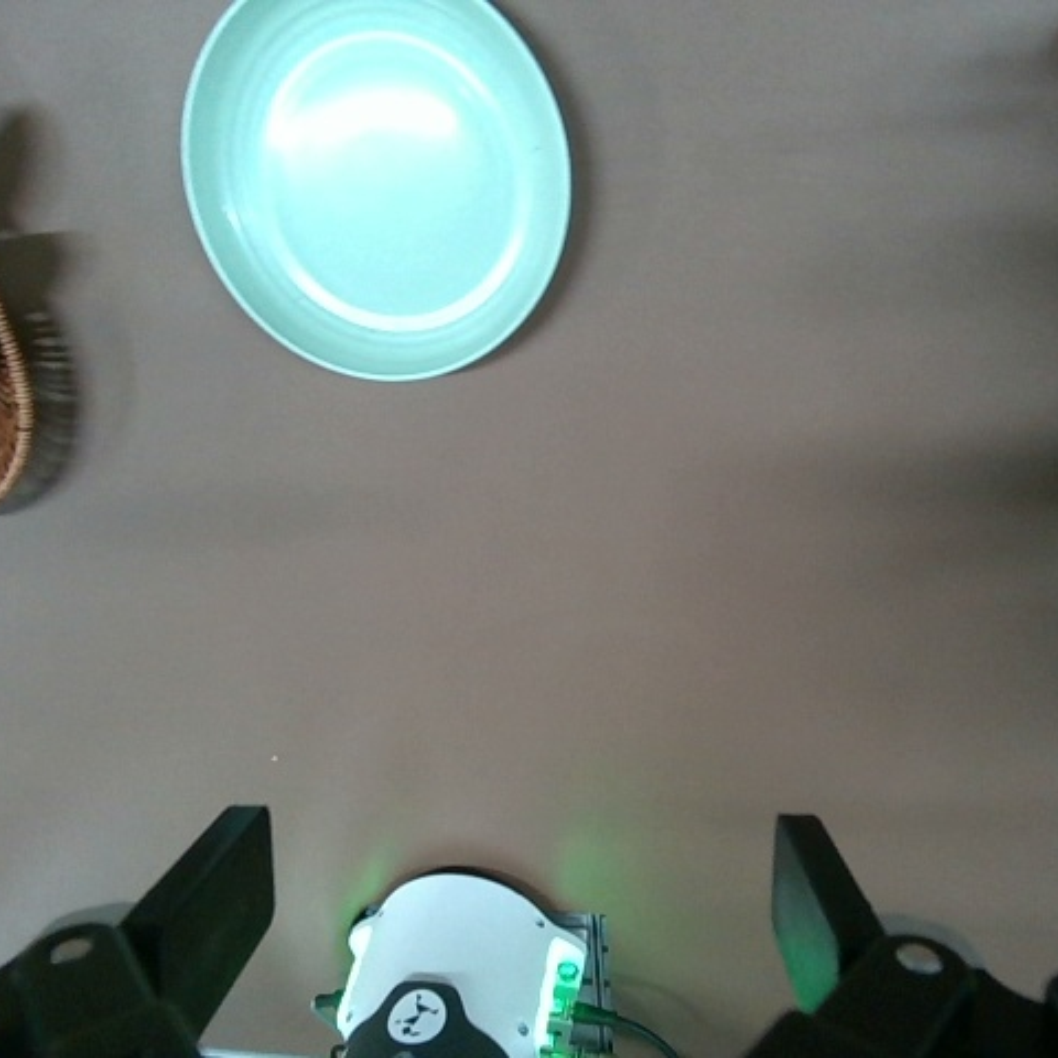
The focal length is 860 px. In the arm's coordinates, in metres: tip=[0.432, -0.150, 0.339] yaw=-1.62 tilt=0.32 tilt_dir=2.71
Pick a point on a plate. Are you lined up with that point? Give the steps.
Plate: at (373, 144)
Where the gripper would land: (632, 416)
Error right in the image ~ -0.132 m
Error up in the image ~ 0.144 m
Image right, in the arm's axes = (cos(yaw), sin(yaw)) = (cos(-1.62), sin(-1.62)) = (-0.049, -0.999)
Image up, in the arm's axes = (-sin(yaw), cos(yaw)) = (0.999, -0.049)
Move = error right * image right + error up * image up = -0.132 * (-0.049, -0.999) + 0.144 * (0.999, -0.049) = (0.150, 0.125) m
New position = tip + move = (0.432, -0.150) + (0.150, 0.125) = (0.582, -0.025) m
Length of the move = sqrt(0.150**2 + 0.125**2) = 0.195 m
Lined up (within 0.02 m)? 0.195 >= 0.02, so no
